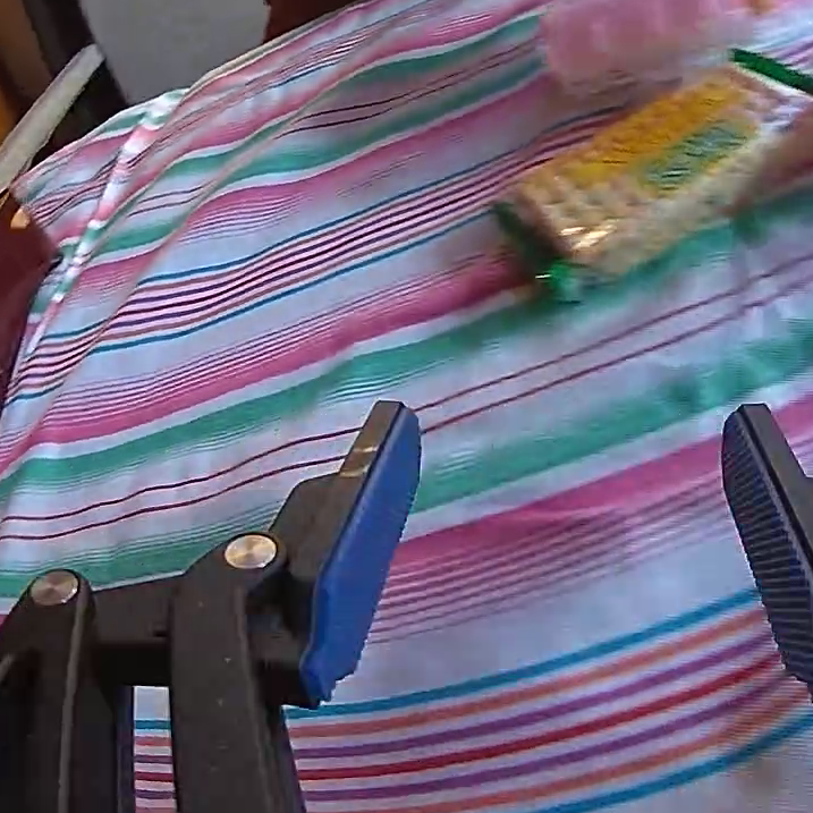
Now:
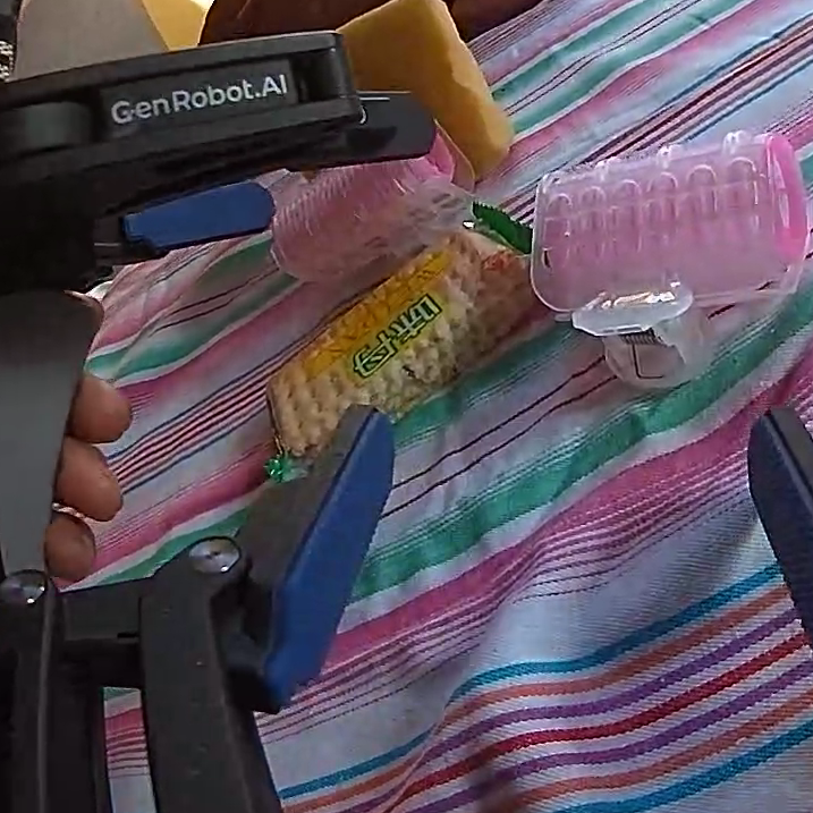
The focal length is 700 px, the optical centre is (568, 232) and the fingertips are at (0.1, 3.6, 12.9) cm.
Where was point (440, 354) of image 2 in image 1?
[744, 178]
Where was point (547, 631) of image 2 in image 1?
out of view
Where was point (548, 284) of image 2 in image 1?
out of view
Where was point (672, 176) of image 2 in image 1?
out of view
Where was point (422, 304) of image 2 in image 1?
[717, 128]
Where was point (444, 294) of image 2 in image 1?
[744, 122]
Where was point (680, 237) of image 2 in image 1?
out of view
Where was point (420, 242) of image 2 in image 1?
[677, 73]
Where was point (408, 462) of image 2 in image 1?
[704, 283]
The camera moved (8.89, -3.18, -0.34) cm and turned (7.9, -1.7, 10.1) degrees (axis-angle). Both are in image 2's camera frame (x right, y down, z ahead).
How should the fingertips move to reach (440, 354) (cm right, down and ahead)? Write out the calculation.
In image 1: (744, 178)
Lens distortion: small
Without the rotation = (744, 178) rotated by (-7.9, 1.7, -10.1) degrees = (762, 242)
Disparity in x = 762 − 440 = 322 px
Pixels from centre = 762 − 568 = 194 px
Depth = (focal length × move right − pixels from centre × move ahead) / disparity = (700 × 8.89 − 194 × (-0.34)) / 322 = (6223 − (-65.96)) / 322 = 6288.96 / 322 = 19.5 cm
Right of the camera = (x − centre x) × depth / focal length = (440 − 568) × 19.5 / 700 = -3.6 cm
Down from the camera = (y − centre y) × depth / focal length = (354 − 232) × 19.5 / 700 = 3.4 cm
From the fingertips = (right, down, depth) − fingertips = (-3.6, 3.4, 19.5) − (0.1, 3.6, 12.9) = (-3.7, -0.2, 6.6) cm
Between the fingers? no
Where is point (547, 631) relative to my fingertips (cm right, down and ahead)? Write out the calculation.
In image 1: out of view, so can't triangulate
Depth by eye ≈ 11.6 cm
Right of the camera ≈ -0.4 cm
Down from the camera ≈ 7.5 cm
From the fingertips = (right, down, depth) − fingertips = (-0.4, 7.5, 11.6) − (0.1, 3.6, 12.9) = (-0.5, 3.9, -1.3) cm
Between the fingers? no
